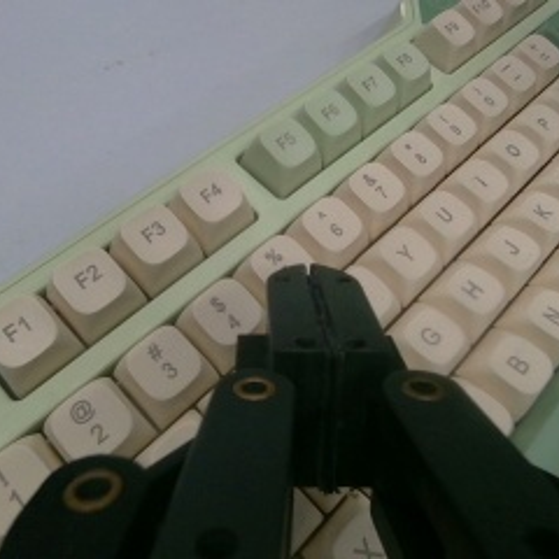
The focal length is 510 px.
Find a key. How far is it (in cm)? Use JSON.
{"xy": [29, 345], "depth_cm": 11.0}
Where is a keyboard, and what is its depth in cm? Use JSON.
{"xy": [501, 168], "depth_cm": 15.4}
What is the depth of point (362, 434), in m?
0.077
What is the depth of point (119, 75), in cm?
21.4
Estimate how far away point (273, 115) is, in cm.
16.3
